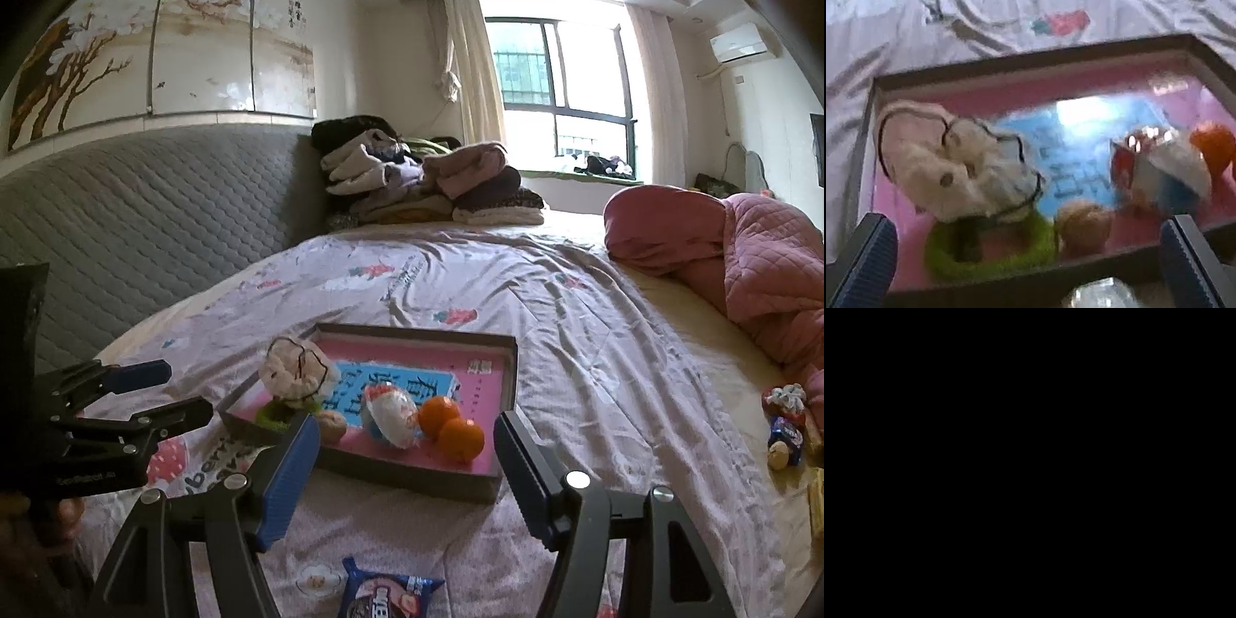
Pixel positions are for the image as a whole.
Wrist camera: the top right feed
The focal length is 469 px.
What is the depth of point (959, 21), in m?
0.512
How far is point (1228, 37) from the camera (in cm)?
47.4
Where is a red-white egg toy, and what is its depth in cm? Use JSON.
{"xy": [1156, 166], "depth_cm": 25.7}
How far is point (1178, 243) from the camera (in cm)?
10.3
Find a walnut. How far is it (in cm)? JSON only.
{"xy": [1085, 224], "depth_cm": 24.8}
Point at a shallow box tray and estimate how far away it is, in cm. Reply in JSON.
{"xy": [1218, 98], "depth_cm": 38.1}
